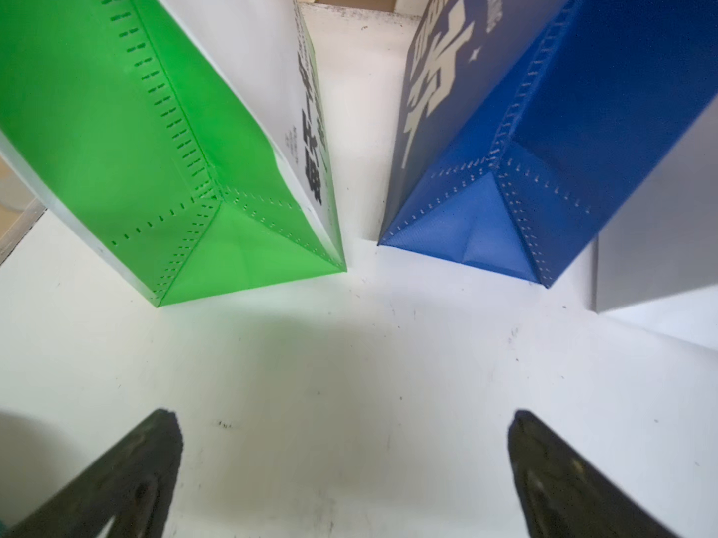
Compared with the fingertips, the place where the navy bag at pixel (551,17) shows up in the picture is higher.
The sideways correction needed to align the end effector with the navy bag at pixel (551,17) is 2.4 inches to the right.
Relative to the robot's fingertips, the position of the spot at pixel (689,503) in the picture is lower.
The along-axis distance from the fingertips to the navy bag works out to 2.1 inches.
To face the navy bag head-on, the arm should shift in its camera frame up.
